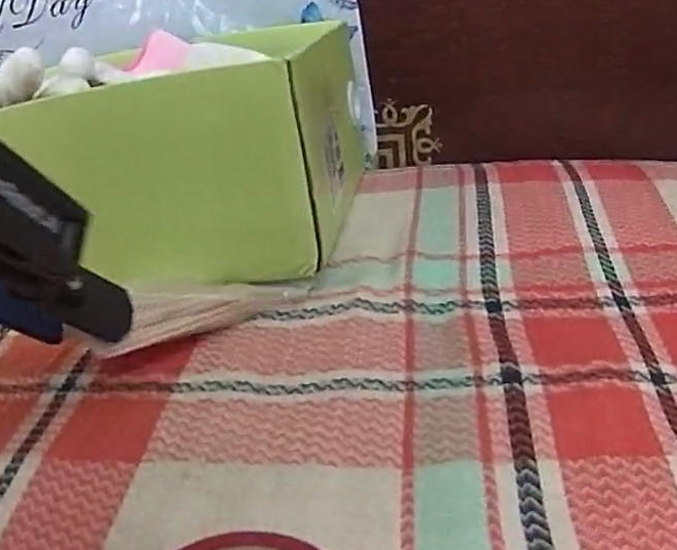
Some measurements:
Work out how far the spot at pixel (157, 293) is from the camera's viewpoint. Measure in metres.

It's 0.292 metres away.

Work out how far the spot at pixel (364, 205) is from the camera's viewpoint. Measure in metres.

It's 0.383 metres away.

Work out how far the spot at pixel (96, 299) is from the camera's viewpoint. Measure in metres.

It's 0.212 metres away.

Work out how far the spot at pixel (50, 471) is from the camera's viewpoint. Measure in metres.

It's 0.213 metres away.

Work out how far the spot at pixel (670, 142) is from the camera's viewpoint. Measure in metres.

It's 0.439 metres away.

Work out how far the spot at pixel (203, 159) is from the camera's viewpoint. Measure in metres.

It's 0.284 metres away.

